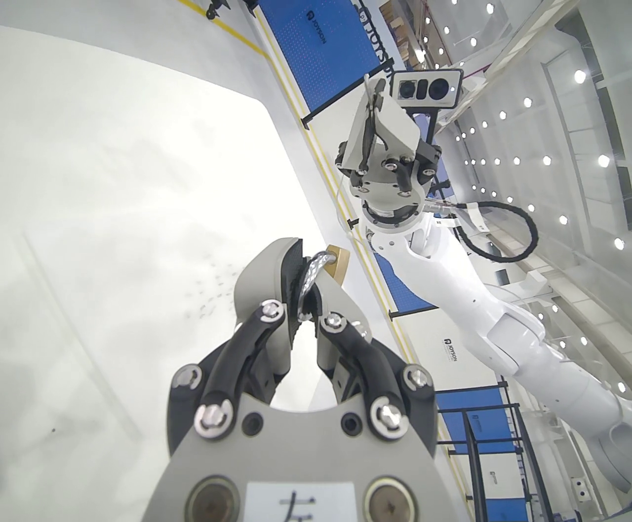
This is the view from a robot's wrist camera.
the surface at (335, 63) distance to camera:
9 feet.
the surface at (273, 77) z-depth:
9 feet.
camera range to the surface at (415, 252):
1 foot.
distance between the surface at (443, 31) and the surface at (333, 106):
14 feet.
